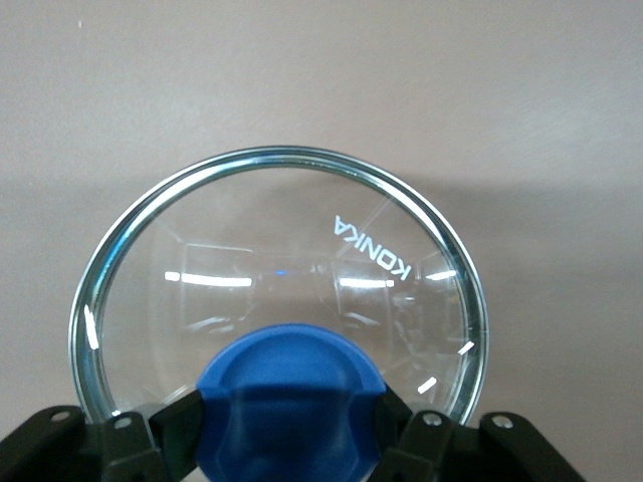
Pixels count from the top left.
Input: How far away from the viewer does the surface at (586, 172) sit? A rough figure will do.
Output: Maybe 25 cm.
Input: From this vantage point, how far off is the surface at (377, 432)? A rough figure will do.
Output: About 11 cm.
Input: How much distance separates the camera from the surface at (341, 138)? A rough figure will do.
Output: Approximately 25 cm.
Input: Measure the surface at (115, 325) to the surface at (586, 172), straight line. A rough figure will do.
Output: Approximately 33 cm.
